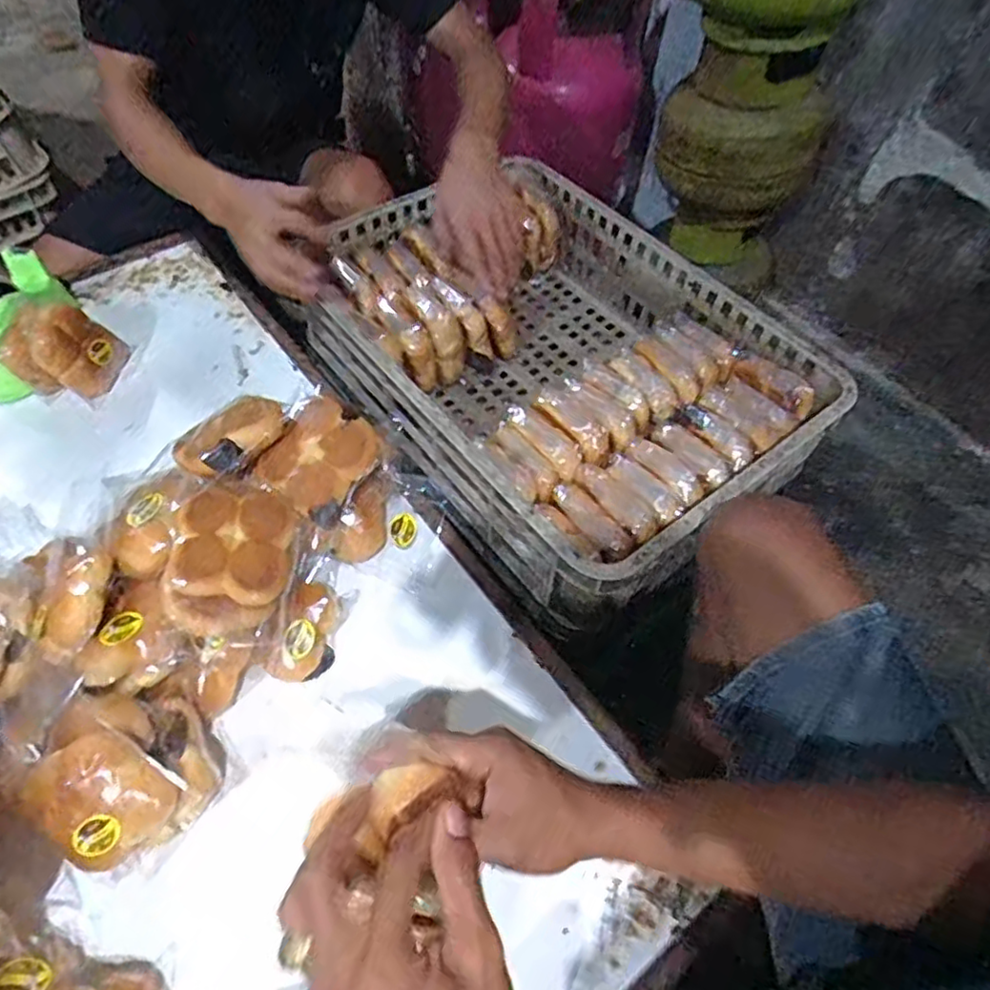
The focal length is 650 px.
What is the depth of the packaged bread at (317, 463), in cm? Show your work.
Endpoints: (362, 417), (286, 501)
Actual size ≈ 12.0 cm
Size in the image = √((362 − 286)² + (501 − 417)²) = 113 px
Depth = focal length × actual size / size in the image = 650 × 12.0 / 113 = 69.0 cm
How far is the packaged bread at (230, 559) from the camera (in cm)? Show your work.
Endpoints: (236, 481), (236, 638)
Actual size ≈ 15.2 cm
Size in the image = 638 − 481 = 157 px
Depth = focal length × actual size / size in the image = 650 × 15.2 / 157 = 62.9 cm
